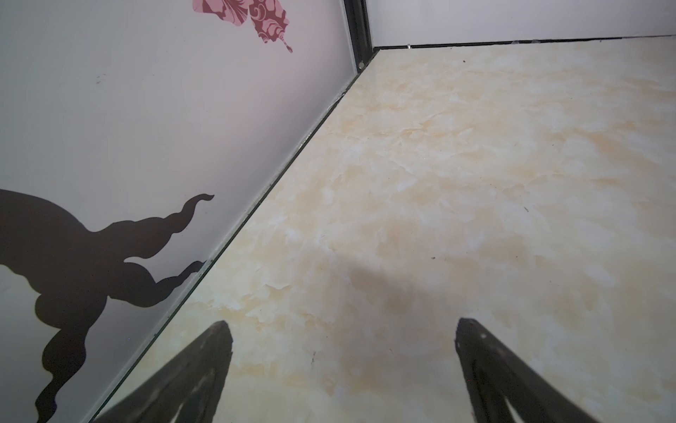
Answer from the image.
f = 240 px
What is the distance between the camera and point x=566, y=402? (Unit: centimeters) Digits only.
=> 6.0
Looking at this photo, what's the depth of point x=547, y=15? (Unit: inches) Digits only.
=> 13.2
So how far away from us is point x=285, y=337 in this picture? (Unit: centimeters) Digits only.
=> 18.2
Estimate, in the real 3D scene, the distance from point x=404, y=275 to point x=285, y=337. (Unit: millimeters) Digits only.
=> 103
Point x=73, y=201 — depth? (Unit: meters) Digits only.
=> 0.204
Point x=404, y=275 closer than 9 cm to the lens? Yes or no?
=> No
